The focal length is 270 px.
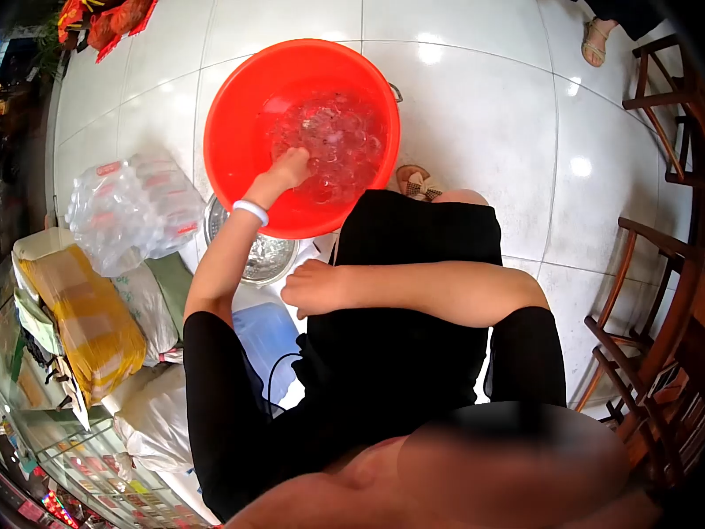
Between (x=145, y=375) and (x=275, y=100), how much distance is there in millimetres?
1020

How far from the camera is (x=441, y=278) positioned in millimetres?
272

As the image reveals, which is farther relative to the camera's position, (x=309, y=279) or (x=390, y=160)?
(x=390, y=160)

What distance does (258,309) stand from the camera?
0.857m

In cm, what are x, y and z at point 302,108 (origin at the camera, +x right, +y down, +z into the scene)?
(-10.8, -36.0, 54.3)

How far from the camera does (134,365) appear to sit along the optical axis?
612 millimetres

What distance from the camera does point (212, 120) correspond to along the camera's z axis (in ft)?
1.339

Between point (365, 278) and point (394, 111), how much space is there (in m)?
0.260

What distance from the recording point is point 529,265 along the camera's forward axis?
2.265 ft

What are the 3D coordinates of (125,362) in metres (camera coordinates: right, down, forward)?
(-0.653, 0.288, 0.540)

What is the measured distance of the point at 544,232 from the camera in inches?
25.41

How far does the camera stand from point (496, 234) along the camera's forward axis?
322 mm

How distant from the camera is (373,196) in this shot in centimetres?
34.3

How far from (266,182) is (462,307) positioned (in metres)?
0.313

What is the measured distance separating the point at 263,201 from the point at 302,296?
0.156m

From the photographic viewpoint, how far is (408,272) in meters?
0.282

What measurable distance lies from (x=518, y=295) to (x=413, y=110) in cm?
63.8

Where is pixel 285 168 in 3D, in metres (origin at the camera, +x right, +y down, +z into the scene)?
(-0.103, -0.151, 0.395)

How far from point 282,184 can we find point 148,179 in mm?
608
